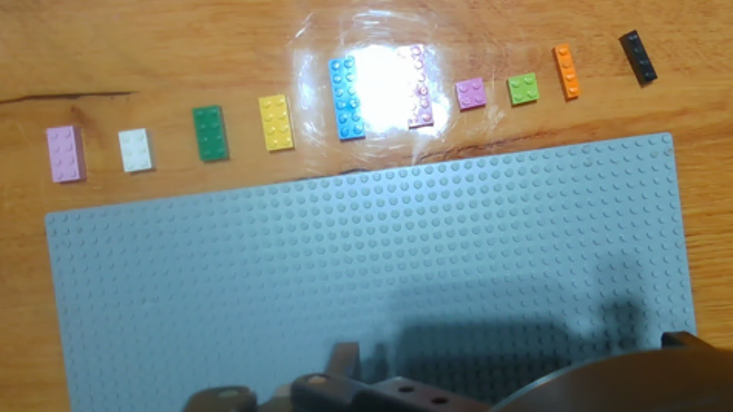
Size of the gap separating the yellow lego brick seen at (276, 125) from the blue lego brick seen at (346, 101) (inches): 1.0
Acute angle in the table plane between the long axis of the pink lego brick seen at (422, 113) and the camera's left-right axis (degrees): 82
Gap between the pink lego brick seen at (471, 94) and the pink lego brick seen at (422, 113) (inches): 0.6
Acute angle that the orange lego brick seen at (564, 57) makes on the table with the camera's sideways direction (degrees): 74
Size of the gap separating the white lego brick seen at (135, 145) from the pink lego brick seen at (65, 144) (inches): 0.9
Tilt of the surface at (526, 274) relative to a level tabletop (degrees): 1
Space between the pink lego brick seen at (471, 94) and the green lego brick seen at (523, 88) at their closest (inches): 0.5
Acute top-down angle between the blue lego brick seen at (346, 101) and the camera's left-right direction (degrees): 80
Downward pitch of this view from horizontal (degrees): 87
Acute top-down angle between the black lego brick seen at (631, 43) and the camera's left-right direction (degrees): 65
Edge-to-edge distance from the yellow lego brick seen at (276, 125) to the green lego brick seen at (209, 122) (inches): 0.9
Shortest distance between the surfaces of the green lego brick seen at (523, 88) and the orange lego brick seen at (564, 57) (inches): 0.6
